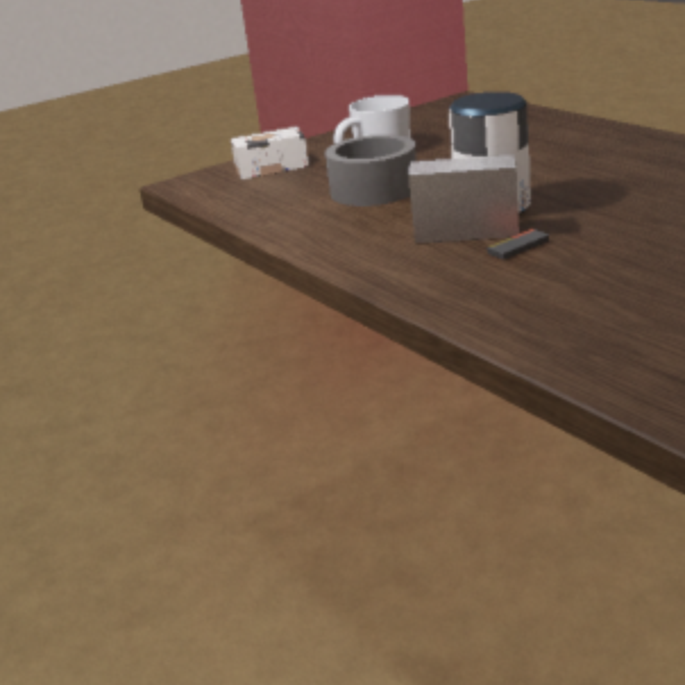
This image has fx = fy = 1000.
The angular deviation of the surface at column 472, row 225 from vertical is 0 deg.
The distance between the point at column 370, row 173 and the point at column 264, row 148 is 18.8 centimetres.
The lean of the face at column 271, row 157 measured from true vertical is 0 deg.
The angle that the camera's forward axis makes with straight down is 63 deg.
